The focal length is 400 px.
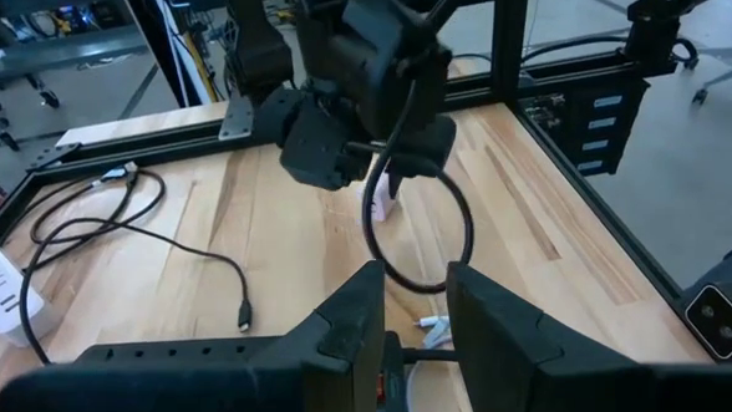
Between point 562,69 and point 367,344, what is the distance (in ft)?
2.32

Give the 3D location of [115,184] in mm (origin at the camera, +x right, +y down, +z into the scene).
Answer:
(-368, -31, 600)

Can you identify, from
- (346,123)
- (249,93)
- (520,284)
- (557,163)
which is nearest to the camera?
(346,123)

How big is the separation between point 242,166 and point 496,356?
1.852 feet

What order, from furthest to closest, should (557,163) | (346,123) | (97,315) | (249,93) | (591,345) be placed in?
1. (249,93)
2. (557,163)
3. (97,315)
4. (346,123)
5. (591,345)

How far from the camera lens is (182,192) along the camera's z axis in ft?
1.85

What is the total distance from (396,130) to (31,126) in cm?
343.0

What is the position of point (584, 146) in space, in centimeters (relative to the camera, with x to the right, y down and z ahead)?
(38.1, -10.4, 68.8)

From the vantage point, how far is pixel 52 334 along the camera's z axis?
0.41 metres

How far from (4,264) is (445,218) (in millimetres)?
486

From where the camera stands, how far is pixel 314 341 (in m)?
0.06

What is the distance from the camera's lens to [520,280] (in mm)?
380

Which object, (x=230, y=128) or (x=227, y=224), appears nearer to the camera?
(x=227, y=224)

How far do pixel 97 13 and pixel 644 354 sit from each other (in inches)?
165.25

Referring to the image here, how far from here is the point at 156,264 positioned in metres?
0.47

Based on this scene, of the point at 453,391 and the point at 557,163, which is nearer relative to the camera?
the point at 453,391

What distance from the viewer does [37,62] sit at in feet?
9.54

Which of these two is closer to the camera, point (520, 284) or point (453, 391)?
point (453, 391)

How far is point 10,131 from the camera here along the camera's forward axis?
274.9cm

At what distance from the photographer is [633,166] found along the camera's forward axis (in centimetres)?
168.3

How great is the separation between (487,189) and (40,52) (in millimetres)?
3683

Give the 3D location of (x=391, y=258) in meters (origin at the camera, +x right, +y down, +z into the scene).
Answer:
(0.027, 0.055, 0.425)

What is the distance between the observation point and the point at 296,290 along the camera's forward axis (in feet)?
1.34
